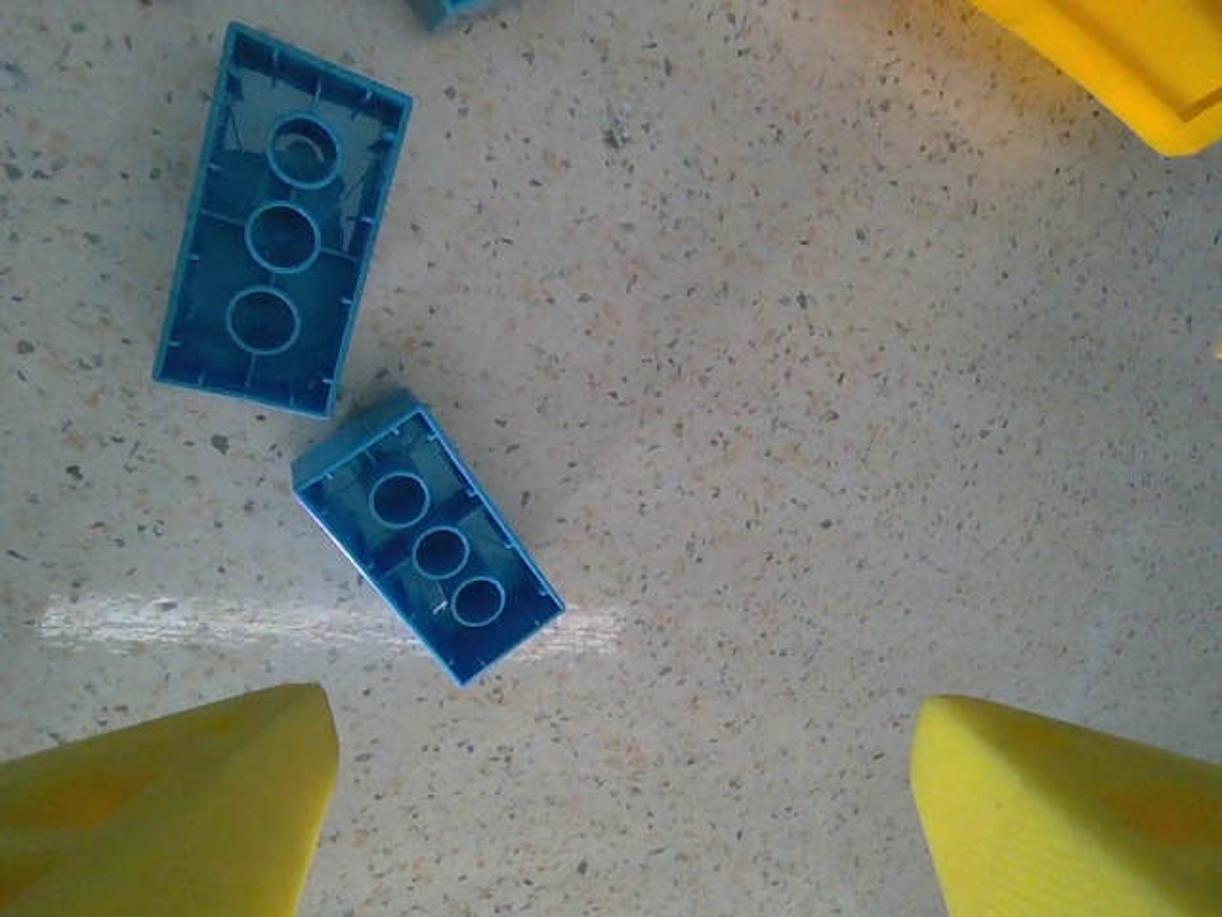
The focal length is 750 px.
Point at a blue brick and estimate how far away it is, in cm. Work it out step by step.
Pixel: (302, 138)
Endpoints: (243, 398), (322, 59)
Span in the image = √((322 - 243)² + (398 - 59)²) = 348 px
Real span ≈ 6.3 cm
Depth = focal length · real span / span in the image = 750 · 6.3 / 348 = 13.6 cm
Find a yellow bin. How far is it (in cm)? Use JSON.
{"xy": [1148, 56], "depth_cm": 19.4}
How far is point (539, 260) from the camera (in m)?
0.180
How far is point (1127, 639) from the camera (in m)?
0.339
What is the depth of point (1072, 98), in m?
0.234
